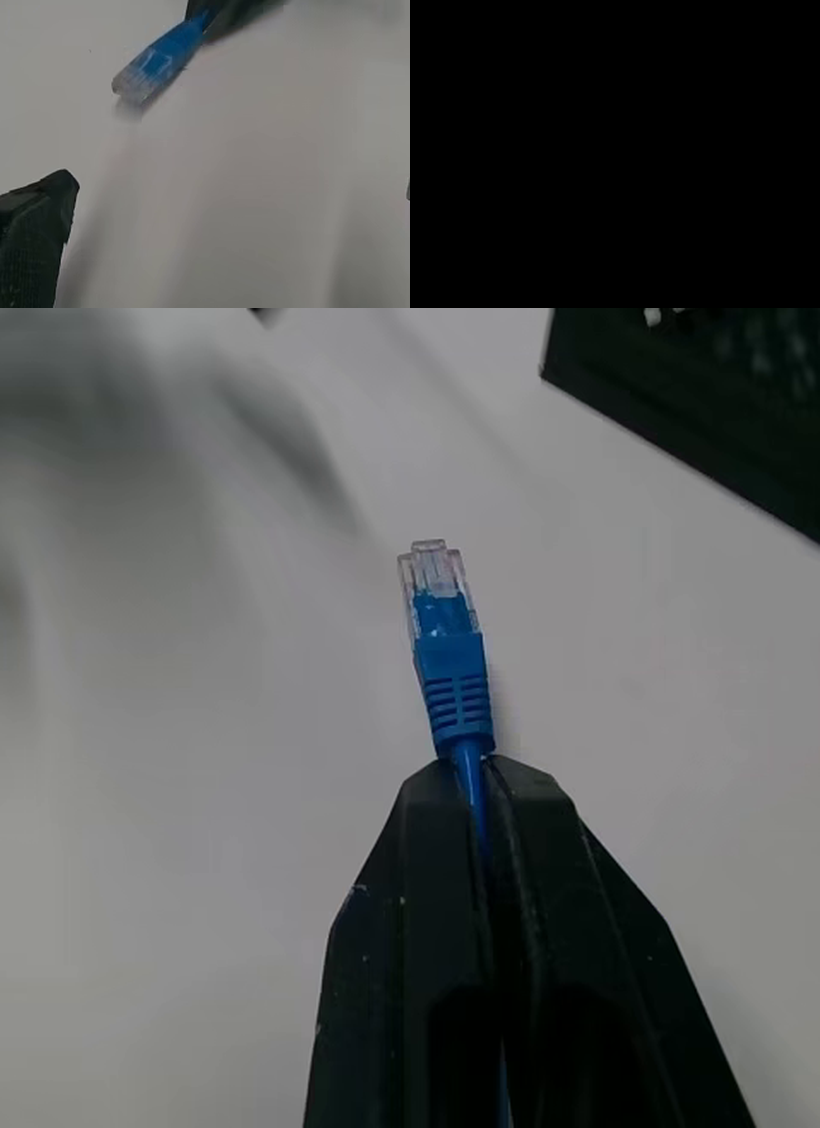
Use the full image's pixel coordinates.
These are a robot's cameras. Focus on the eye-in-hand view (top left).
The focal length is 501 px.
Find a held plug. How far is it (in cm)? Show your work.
Pixel: (156, 64)
Opposite edges: (152, 44), (178, 73)
Apparent size = √((178 - 152)² + (73 - 44)²) = 39 px
Real size ≈ 1.4 cm
Depth = focal length · real size / apparent size = 501 · 1.4 / 39 = 18.0 cm
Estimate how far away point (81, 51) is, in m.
0.20
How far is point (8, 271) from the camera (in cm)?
7.1
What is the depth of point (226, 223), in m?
0.15
